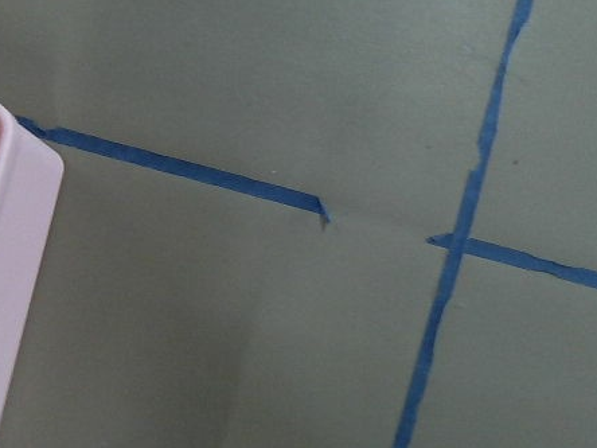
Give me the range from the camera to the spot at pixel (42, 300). approximately 37.6 cm
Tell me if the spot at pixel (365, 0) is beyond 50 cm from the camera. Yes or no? no
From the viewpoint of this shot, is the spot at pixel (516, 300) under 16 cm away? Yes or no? no
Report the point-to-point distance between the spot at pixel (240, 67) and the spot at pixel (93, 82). approximately 9.1 cm
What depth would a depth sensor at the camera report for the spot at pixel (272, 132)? approximately 38.4 cm
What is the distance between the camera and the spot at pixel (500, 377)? approximately 38.4 cm
